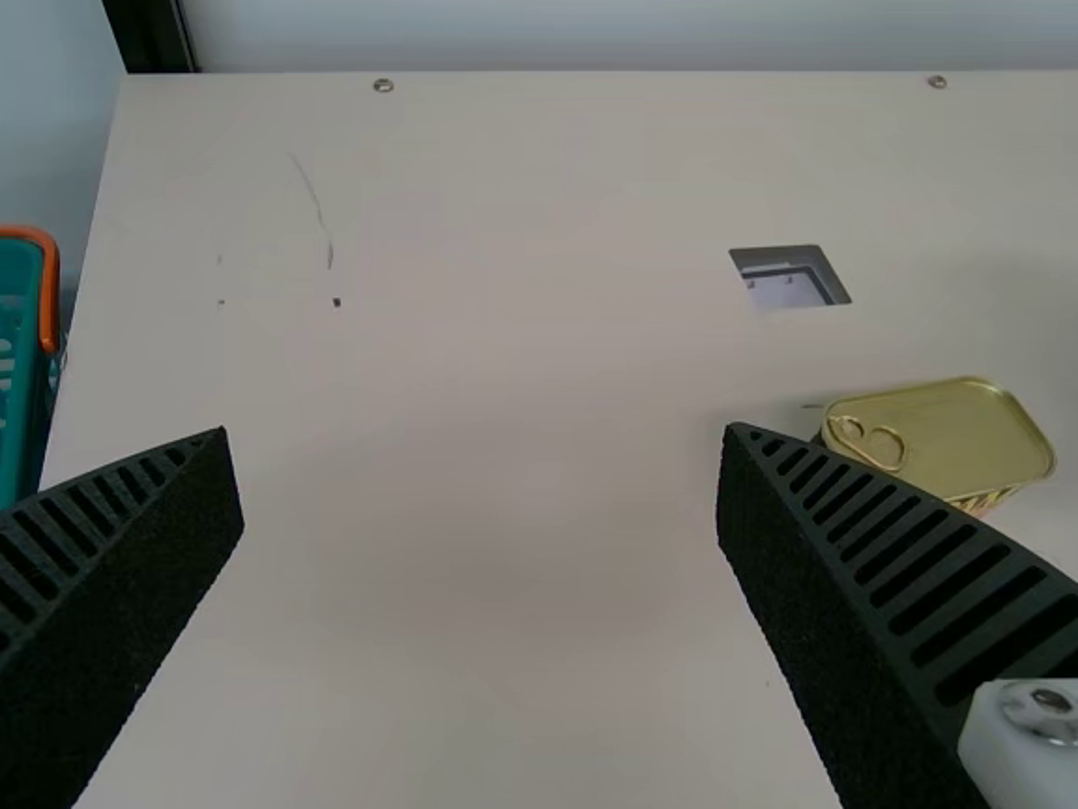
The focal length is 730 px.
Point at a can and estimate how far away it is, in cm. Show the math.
Position in the image: (959, 439)
Opposite edges: (867, 395), (1044, 477)
Span in the image = √((1044 - 867)² + (477 - 395)²) = 195 px
Physical span ≈ 7.8 cm
Depth = focal length · physical span / span in the image = 730 · 7.8 / 195 = 29.2 cm
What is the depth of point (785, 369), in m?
0.390
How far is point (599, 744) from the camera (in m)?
0.274
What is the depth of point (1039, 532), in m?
0.347
